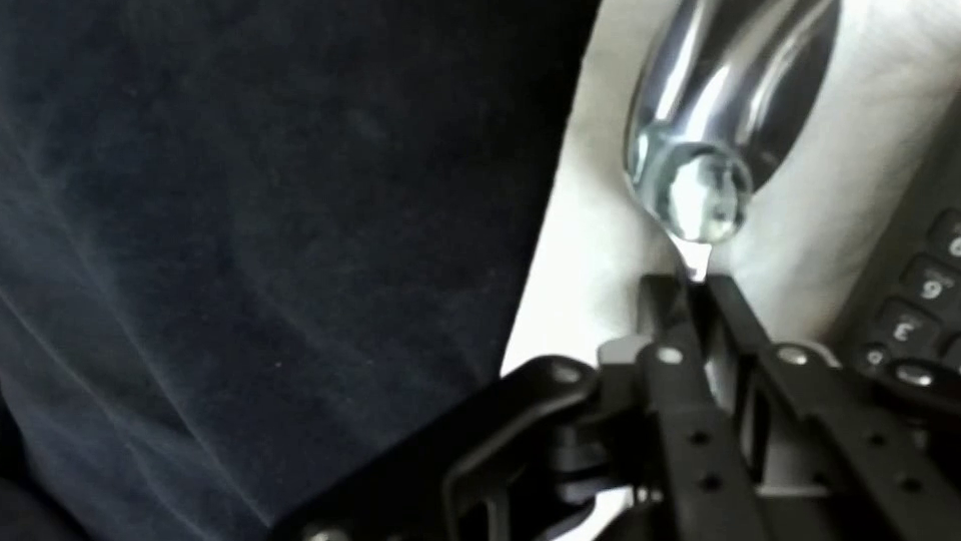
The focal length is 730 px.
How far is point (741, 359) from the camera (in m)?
0.136
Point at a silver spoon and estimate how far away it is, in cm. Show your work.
Position in the image: (740, 53)
Opposite edges: (650, 53), (796, 136)
Span in the image = √((796 − 650)² + (136 − 53)²) = 168 px
Actual span ≈ 3.4 cm
Distance = focal length × actual span / span in the image = 730 × 3.4 / 168 = 14.8 cm
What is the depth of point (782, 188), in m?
0.159
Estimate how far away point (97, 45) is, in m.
0.170
